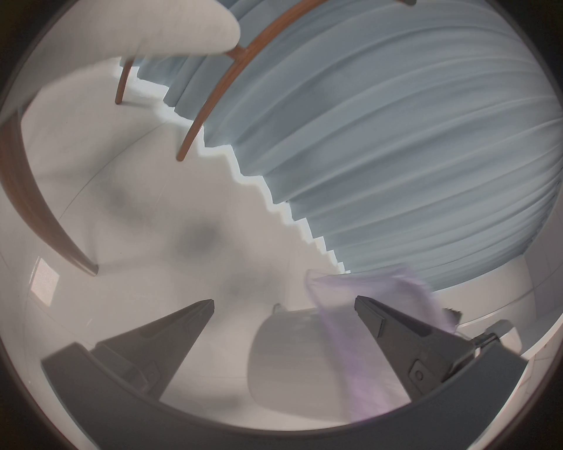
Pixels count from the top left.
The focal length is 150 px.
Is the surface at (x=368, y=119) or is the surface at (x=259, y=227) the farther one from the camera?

the surface at (x=259, y=227)

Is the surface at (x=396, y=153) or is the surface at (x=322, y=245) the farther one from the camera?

the surface at (x=322, y=245)

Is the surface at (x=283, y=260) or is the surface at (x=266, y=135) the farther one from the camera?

the surface at (x=283, y=260)

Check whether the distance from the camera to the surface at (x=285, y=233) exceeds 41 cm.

yes

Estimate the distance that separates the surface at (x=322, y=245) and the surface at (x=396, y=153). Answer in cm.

about 75.0 cm

